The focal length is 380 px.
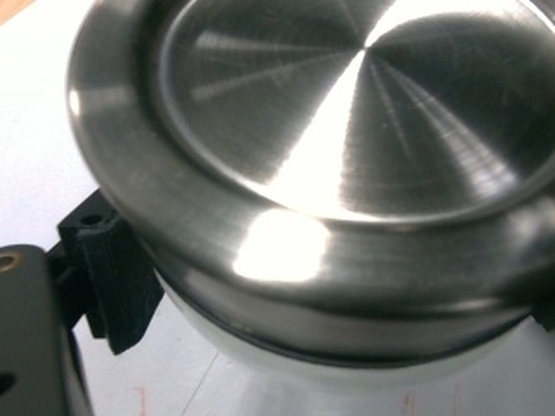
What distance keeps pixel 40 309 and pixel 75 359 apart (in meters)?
0.010

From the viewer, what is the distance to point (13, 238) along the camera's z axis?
0.770 feet

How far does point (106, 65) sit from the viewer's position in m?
0.085

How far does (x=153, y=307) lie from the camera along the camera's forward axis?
93mm

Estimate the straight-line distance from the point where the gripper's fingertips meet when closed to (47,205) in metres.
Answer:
0.207

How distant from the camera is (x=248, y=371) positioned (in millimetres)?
189

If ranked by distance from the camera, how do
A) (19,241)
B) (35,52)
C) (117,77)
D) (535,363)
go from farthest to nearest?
1. (35,52)
2. (19,241)
3. (535,363)
4. (117,77)

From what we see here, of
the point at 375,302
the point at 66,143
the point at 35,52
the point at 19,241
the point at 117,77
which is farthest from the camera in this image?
the point at 35,52

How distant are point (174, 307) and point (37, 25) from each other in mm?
276

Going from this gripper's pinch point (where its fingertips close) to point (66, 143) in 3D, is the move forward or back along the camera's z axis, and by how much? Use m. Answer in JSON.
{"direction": "forward", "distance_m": 0.159}

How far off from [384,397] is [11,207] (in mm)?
243

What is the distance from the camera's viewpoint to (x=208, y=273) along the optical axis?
61mm

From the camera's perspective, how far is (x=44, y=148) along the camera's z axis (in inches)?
10.44

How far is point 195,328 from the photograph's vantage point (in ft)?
0.661

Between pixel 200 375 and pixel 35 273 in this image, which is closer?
pixel 35 273

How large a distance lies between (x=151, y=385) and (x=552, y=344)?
0.204 m

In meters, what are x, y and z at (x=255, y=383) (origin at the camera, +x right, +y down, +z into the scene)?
(-0.010, 0.086, 0.186)

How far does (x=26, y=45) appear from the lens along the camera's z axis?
1.031 feet

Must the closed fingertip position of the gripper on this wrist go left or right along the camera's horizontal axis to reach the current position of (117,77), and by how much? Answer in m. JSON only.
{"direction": "left", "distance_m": 0.048}

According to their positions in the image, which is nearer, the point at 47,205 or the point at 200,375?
the point at 200,375

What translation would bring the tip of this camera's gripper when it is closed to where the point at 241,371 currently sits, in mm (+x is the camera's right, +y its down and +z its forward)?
(-31, 86, 82)

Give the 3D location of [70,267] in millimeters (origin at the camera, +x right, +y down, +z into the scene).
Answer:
(-43, 12, 82)

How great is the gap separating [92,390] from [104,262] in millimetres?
147

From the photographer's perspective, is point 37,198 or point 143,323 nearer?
point 143,323

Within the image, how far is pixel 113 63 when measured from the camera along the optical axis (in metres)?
0.085

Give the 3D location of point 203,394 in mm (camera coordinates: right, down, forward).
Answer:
(-35, 91, 186)

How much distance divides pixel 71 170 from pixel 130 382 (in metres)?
0.141
